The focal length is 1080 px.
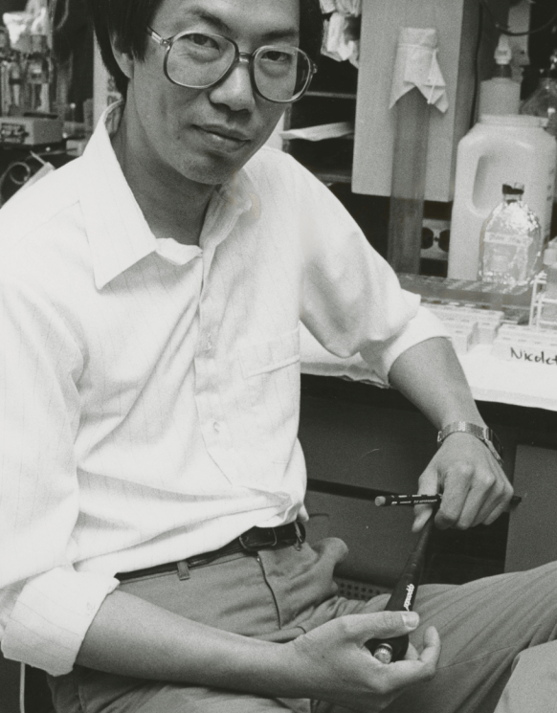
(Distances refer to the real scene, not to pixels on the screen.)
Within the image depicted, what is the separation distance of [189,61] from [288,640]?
705 millimetres

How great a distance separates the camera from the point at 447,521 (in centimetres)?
140

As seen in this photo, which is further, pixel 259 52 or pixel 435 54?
pixel 435 54

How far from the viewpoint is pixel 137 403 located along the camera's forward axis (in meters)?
1.30

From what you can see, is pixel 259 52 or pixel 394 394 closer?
pixel 259 52

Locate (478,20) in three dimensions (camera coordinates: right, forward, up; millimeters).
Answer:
(427, 2271, 719)

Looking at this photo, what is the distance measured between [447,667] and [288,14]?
32.0 inches

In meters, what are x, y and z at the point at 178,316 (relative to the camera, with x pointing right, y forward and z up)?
(-0.12, 1.35, 0.05)

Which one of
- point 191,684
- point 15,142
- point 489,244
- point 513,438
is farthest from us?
point 15,142

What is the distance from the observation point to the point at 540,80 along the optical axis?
8.10ft

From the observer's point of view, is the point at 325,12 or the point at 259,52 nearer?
the point at 259,52

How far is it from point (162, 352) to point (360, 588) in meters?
0.72

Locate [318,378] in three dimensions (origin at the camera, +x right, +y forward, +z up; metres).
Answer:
(0.06, 1.72, -0.03)

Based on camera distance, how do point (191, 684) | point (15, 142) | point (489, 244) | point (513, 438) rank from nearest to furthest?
point (191, 684), point (513, 438), point (489, 244), point (15, 142)

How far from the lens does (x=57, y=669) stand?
1.18 metres

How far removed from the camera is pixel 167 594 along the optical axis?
127 cm

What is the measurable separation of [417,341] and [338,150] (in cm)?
93

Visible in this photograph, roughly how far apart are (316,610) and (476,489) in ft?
0.86

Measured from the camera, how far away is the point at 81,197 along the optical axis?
129 centimetres

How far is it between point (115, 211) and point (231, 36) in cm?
25

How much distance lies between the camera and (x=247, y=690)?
1179 millimetres

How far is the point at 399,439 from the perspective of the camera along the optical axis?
1728 millimetres

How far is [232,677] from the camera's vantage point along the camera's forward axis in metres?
1.16
